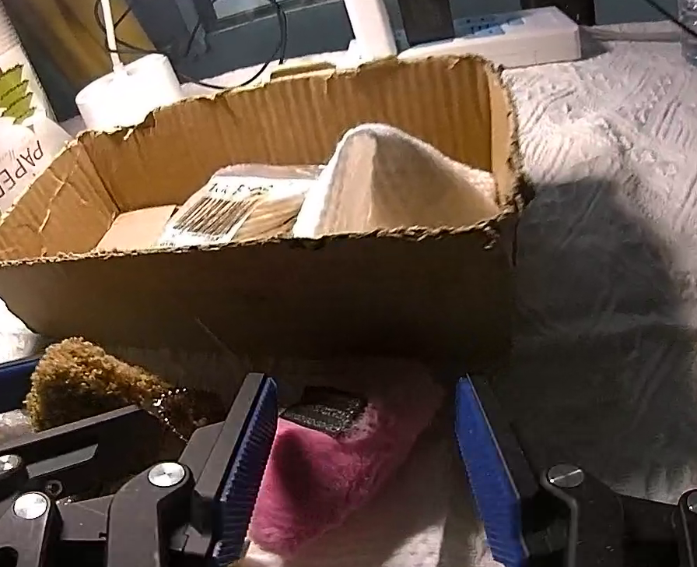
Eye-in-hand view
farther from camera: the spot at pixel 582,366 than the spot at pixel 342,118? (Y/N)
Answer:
N
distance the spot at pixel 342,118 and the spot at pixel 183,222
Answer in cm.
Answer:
approx. 9.4 centimeters
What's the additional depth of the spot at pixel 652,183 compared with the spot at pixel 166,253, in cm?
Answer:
approx. 5.9 centimeters
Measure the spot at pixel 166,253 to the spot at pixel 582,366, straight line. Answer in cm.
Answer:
approx. 14.3 centimeters
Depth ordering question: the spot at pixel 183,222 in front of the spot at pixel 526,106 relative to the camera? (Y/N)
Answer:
Y
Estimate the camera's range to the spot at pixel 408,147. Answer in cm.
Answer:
approx. 13.2 centimeters
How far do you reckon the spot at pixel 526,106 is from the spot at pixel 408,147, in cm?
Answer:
approx. 18.3 centimeters
